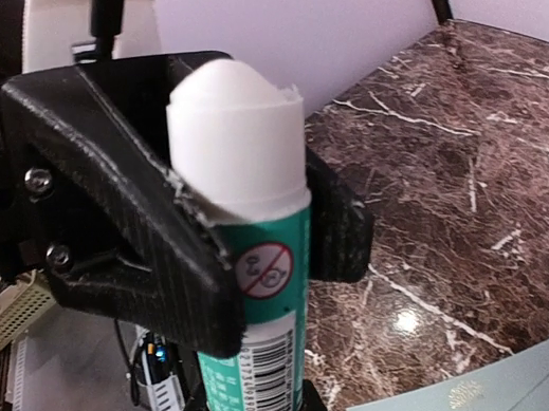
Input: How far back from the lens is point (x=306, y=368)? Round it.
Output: It's 35 cm away.
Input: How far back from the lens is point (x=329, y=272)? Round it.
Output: It's 7 cm away.
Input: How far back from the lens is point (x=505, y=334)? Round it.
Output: It's 27 cm away.
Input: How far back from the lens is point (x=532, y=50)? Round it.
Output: It's 48 cm away.
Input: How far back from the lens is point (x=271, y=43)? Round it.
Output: It's 59 cm away.
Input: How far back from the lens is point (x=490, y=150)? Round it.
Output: It's 41 cm away.
